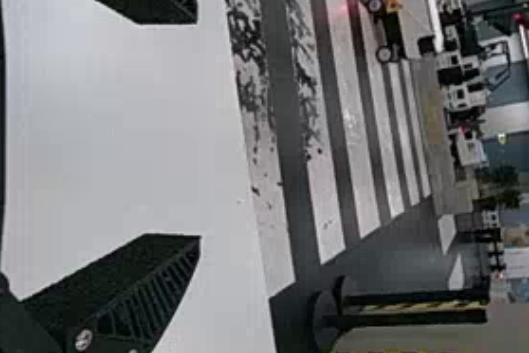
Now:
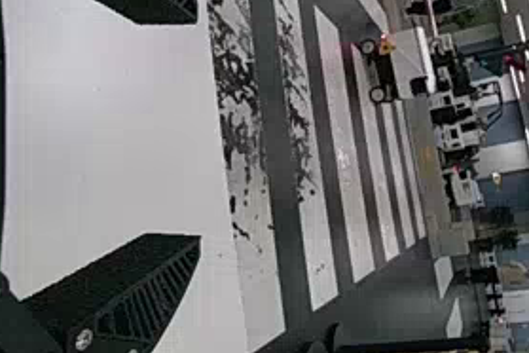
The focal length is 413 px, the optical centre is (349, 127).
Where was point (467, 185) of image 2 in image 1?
[472, 145]
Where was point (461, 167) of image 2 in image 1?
[467, 128]
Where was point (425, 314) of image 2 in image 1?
[428, 268]
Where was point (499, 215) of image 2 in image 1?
[503, 175]
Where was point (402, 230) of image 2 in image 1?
[408, 188]
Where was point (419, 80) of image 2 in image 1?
[427, 39]
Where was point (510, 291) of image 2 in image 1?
[512, 248]
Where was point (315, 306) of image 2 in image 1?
[323, 259]
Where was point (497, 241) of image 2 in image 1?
[500, 200]
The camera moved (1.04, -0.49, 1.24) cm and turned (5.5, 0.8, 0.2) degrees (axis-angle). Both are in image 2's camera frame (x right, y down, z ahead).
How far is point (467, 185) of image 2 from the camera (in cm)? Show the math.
In image 1: (472, 145)
Lens distortion: small
With the camera's turn undone = (472, 145) rotated by (-5.5, -0.8, -0.2) degrees = (467, 184)
Shift in y = 184 − 185 = -1 px, too small to triangulate
Estimated depth ≈ 900.3 cm
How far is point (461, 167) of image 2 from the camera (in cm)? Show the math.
In image 1: (467, 128)
Lens distortion: small
With the camera's turn undone = (467, 128) rotated by (-5.5, -0.8, -0.2) degrees = (461, 167)
Shift in x = 461 − 461 = 0 px, too small to triangulate
Estimated depth ≈ 952.5 cm
